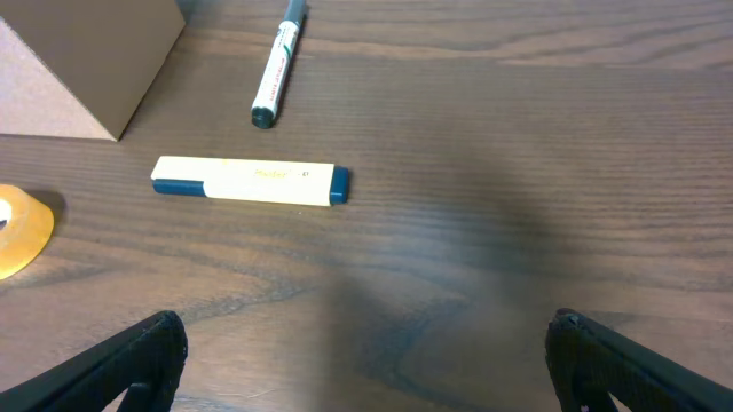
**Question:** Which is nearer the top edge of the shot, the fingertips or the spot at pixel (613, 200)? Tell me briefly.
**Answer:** The spot at pixel (613, 200) is nearer the top of the shot than the fingertips.

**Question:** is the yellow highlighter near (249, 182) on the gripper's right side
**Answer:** no

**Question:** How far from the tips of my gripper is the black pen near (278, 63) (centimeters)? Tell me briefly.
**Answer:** 22.8 cm from the fingertips.

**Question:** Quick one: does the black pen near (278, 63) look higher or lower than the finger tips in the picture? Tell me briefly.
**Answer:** In the picture, the black pen near (278, 63) appears higher than the finger tips.

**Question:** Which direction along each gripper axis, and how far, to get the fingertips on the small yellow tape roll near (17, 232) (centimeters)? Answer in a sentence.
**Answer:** The hand-frame displacement from the fingertips to the small yellow tape roll near (17, 232) is 19.1 cm to the left, 2.7 cm down and 10.5 cm forward.

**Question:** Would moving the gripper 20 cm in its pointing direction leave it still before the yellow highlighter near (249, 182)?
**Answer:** no

